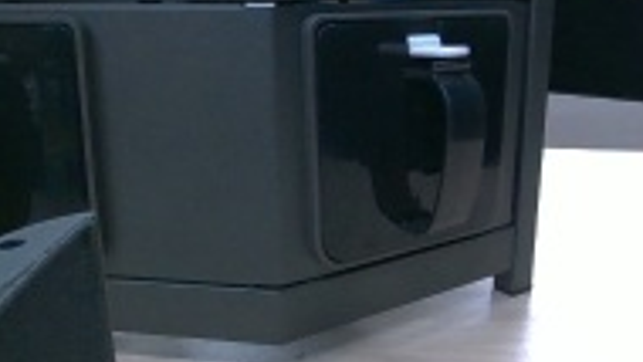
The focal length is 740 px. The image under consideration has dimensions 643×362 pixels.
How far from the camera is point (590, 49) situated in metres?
0.98

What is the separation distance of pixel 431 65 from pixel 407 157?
0.098 feet

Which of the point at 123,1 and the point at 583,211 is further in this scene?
the point at 583,211

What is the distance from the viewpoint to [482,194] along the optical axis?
0.25 meters

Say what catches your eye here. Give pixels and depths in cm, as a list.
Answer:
- grey box [126,109]: 21.8 cm

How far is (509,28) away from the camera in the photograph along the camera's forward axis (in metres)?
0.24

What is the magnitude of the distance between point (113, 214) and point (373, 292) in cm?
8.4

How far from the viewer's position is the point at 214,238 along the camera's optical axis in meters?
0.22

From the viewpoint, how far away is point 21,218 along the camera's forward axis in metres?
0.23

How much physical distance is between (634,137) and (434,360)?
44.72 inches

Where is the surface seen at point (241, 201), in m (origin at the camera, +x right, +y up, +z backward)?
(-0.022, -0.006, -0.214)

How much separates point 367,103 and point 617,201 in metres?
0.25

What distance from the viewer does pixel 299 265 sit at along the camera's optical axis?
219mm

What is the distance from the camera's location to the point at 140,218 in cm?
22.5

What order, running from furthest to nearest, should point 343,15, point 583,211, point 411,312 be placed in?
point 583,211, point 411,312, point 343,15

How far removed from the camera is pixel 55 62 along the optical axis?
0.22 m

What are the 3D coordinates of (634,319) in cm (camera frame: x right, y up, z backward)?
(11.4, -5.0, -25.7)

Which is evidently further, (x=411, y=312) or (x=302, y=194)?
(x=411, y=312)
